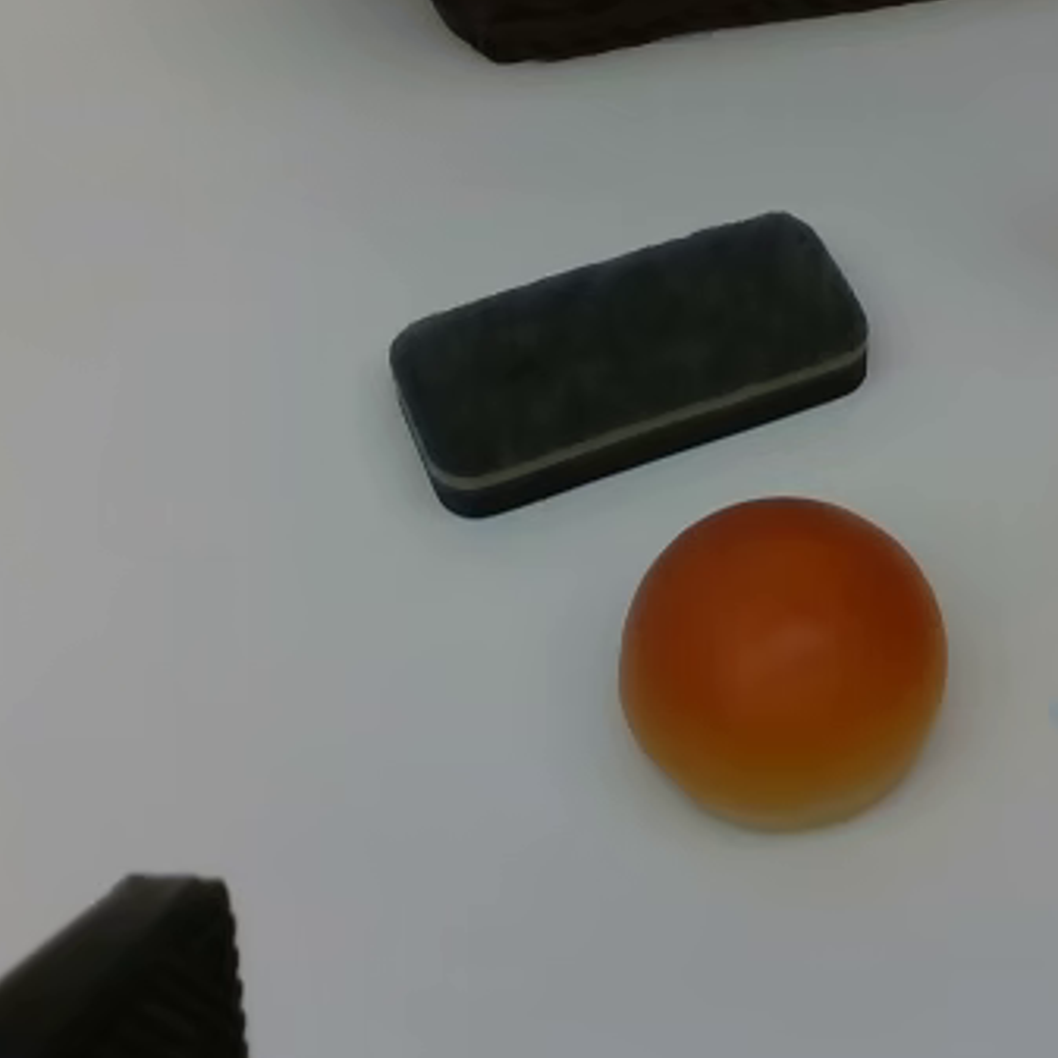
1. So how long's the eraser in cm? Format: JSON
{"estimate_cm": 10.4}
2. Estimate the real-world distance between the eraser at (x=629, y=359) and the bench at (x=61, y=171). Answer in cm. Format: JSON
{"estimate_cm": 16.6}
